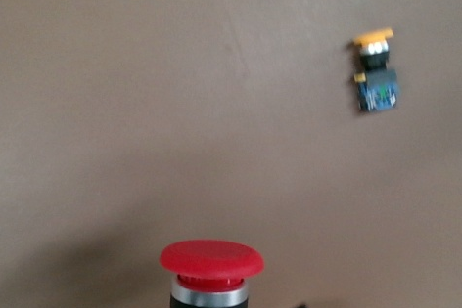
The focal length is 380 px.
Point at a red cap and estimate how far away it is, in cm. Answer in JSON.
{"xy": [211, 266], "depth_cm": 13.2}
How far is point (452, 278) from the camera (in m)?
0.490
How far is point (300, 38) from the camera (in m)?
0.400
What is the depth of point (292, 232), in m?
0.456
